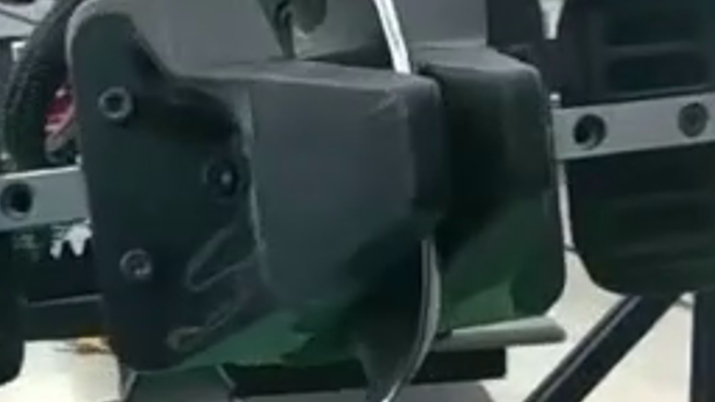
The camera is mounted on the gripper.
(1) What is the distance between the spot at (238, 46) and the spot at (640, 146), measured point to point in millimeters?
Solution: 80 millimeters
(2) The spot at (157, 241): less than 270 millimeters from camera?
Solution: Yes
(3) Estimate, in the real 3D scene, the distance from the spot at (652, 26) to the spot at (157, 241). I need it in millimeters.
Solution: 104 millimeters
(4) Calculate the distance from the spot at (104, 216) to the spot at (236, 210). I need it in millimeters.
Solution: 21 millimeters
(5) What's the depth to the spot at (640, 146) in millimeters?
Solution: 175 millimeters
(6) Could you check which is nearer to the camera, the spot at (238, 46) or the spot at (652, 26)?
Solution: The spot at (238, 46)
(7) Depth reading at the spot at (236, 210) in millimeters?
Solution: 138 millimeters
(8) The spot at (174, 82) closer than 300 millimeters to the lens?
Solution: Yes
